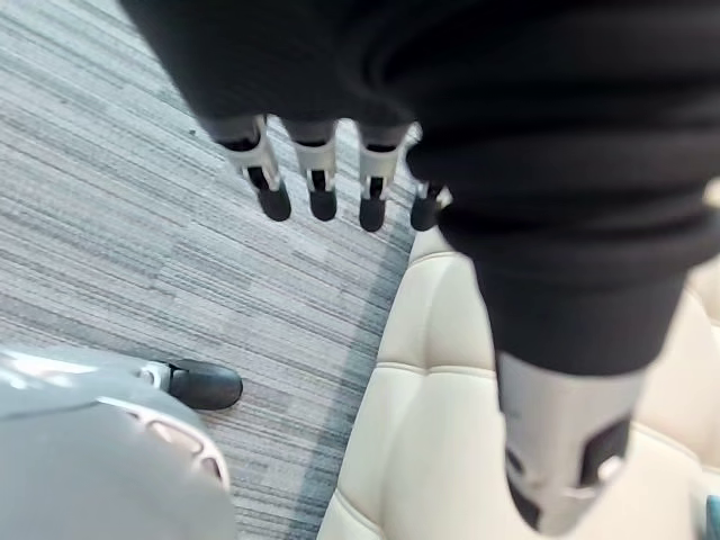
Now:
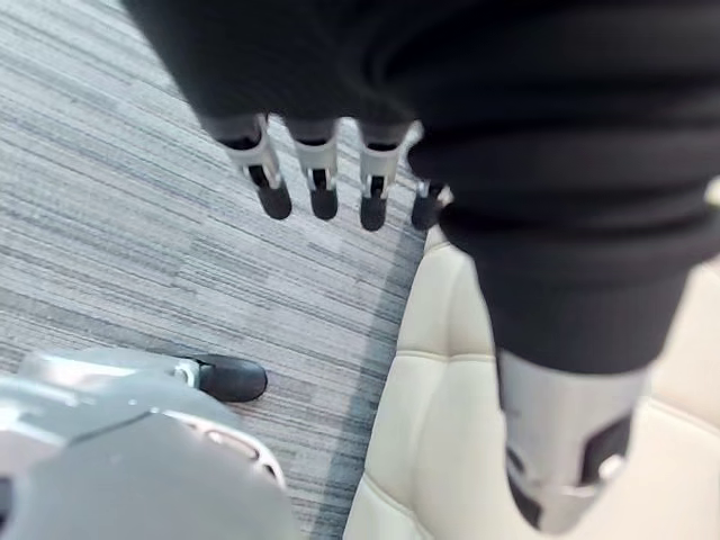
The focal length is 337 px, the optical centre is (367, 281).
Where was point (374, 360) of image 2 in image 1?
[354, 372]
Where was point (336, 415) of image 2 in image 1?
[312, 427]
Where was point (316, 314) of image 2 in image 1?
[297, 323]
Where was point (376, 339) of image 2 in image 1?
[357, 350]
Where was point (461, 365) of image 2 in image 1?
[439, 377]
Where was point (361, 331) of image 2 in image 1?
[343, 342]
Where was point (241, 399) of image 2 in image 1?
[213, 407]
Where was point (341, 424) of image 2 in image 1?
[316, 437]
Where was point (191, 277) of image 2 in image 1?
[171, 280]
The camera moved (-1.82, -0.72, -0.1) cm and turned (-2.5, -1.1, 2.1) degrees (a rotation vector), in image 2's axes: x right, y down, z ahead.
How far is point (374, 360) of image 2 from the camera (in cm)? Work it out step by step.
Match in image 1: (354, 372)
Lens distortion: small
With the camera's turn undone = (354, 372) rotated by (2.5, 1.1, -2.1) degrees = (364, 357)
Disparity in x = 364 − 374 = -10 px
Pixels from centre = 364 − 367 = -3 px
Depth = (focal length × move right − pixels from centre × move ahead) / disparity = (337 × (-1.82) − (-3) × (-0.1)) / (-10) = (-613.34 − 0.3) / (-10) = -613.64 / (-10) = 61.4 cm
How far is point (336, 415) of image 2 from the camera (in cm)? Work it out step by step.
Match in image 1: (312, 427)
Lens distortion: small
With the camera's turn undone = (312, 427) rotated by (2.5, 1.1, -2.1) degrees = (325, 411)
Disparity in x = 325 − 336 = -11 px
Pixels from centre = 325 − 367 = -42 px
Depth = (focal length × move right − pixels from centre × move ahead) / disparity = (337 × (-1.82) − (-42) × (-0.1)) / (-11) = (-613.34 − 4.2) / (-11) = -617.54 / (-11) = 56.1 cm
